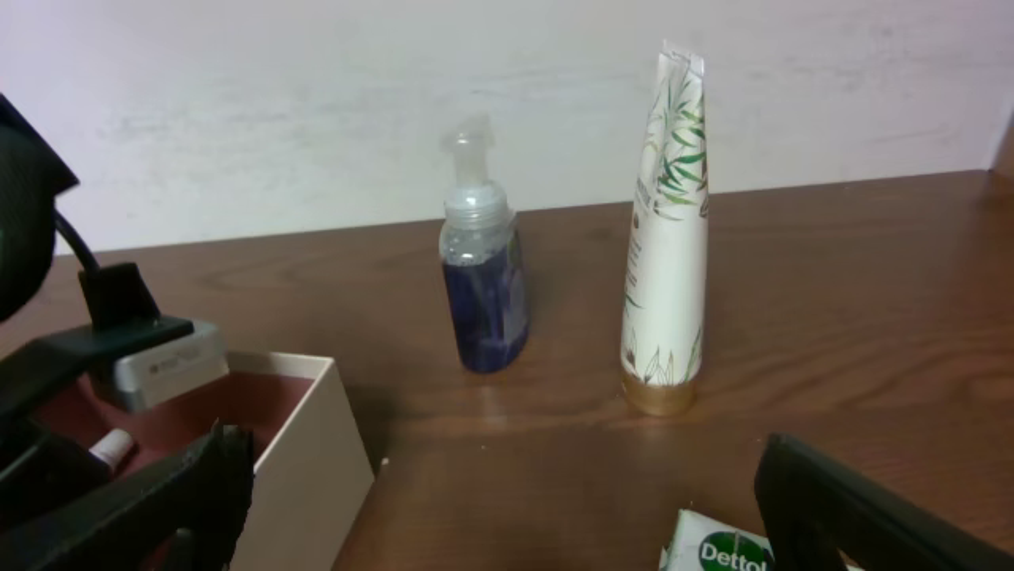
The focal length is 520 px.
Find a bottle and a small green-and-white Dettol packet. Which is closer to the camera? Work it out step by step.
Bottle: at (480, 246), depth ≈ 32.6 cm
Small green-and-white Dettol packet: at (713, 546), depth ≈ 21.6 cm
Depths: 21.6 < 32.6
Answer: small green-and-white Dettol packet
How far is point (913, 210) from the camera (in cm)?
51.8
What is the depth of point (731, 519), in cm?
25.7
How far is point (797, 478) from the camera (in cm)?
8.3
